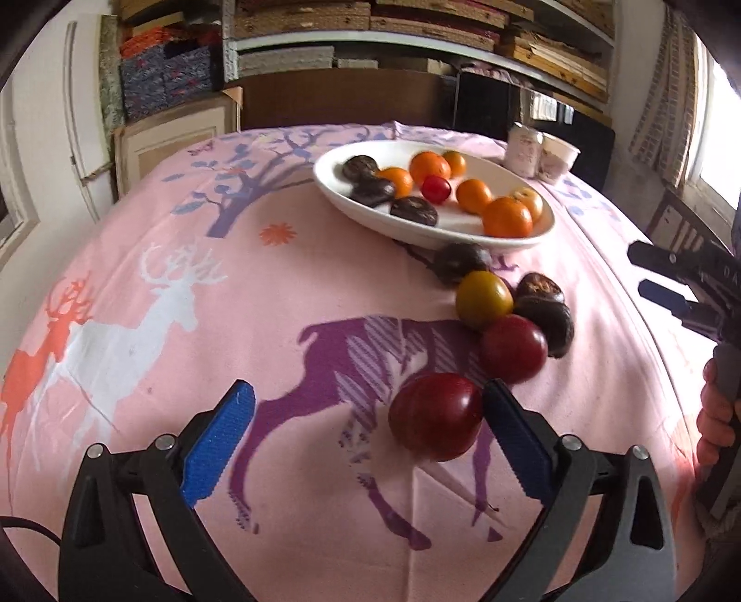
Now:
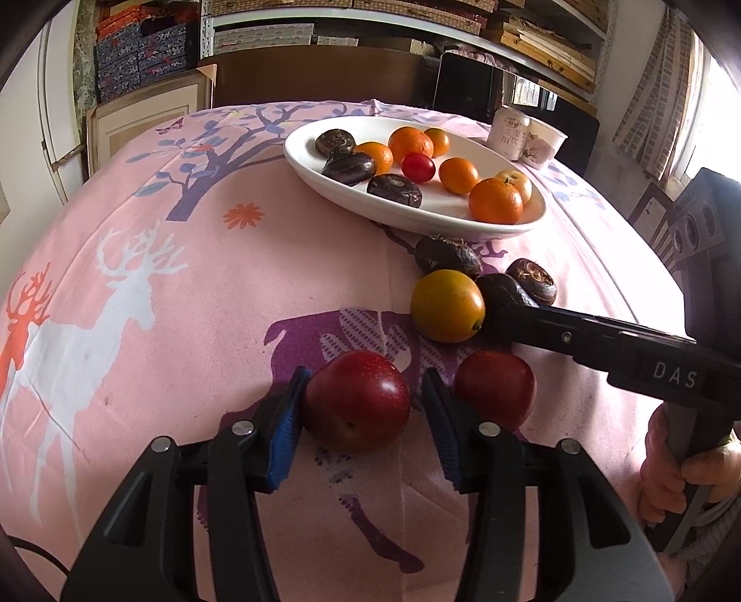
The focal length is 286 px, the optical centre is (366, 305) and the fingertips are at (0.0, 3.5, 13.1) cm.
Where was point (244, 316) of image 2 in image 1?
[279, 320]
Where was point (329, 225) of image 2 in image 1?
[355, 243]
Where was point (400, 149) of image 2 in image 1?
[419, 173]
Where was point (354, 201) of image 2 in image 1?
[377, 221]
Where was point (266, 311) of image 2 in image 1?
[298, 316]
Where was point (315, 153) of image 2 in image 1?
[341, 177]
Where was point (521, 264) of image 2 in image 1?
[531, 277]
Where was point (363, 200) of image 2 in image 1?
[385, 221]
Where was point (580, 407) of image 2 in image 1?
[586, 406]
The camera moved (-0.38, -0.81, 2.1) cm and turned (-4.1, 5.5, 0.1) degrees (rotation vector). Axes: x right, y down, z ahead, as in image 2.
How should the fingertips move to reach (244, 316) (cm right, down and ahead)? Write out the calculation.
In image 1: (279, 320)
Lens distortion: small
With the camera's turn undone = (279, 320) rotated by (4.1, -5.5, -0.1) degrees = (248, 300)
Shift in y = 300 − 316 = -16 px
Pixels from centre = 300 − 305 = -5 px
Depth = (focal length × move down − pixels from centre × move ahead) ÷ shift = (286 × (-0.81) − (-5) × 2.1) ÷ (-16) = (-231.66 − (-10.5)) ÷ (-16) = -221.16 ÷ (-16) = 13.8 cm
Right of the camera ≈ -6.4 cm
Down from the camera ≈ 0.6 cm
Offset = (right, down, depth) − fingertips = (-6.4, 0.6, 13.8) − (0.0, 3.5, 13.1) = (-6.4, -2.9, 0.7) cm
If I closed now, would that point be between the fingertips? no
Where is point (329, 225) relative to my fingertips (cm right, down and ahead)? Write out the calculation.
In image 1: (355, 243)
Lens distortion: small
With the camera's turn undone = (355, 243) rotated by (4.1, -5.5, -0.1) degrees = (327, 221)
Shift in y = 221 − 225 = -4 px, too small to triangulate
Depth ≈ 19.8 cm
Right of the camera ≈ -2.7 cm
Down from the camera ≈ -5.7 cm
Offset = (right, down, depth) − fingertips = (-2.7, -5.7, 19.8) − (0.0, 3.5, 13.1) = (-2.7, -9.2, 6.7) cm
If I closed now, would that point be between the fingertips? no
